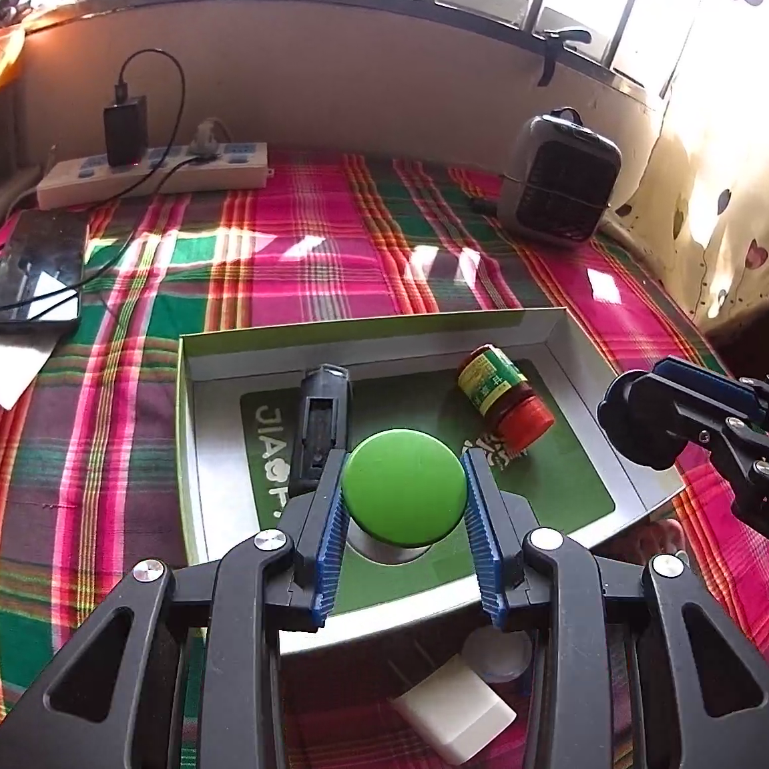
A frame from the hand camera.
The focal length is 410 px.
If a depth cutoff kept only the closer of the black disc located at (638, 436) and the power strip located at (226, 174), would the black disc located at (638, 436) be kept?
yes
If something struck the black disc located at (638, 436) on its left as seen in the photo, would the black disc located at (638, 436) move toward the middle or the edge of the frame?
the edge
With a depth crop keeping only points farther than some threshold, which of the red-capped bottle located at (504, 396) or the small heater located at (561, 182) could be kept while the other is removed?
the small heater
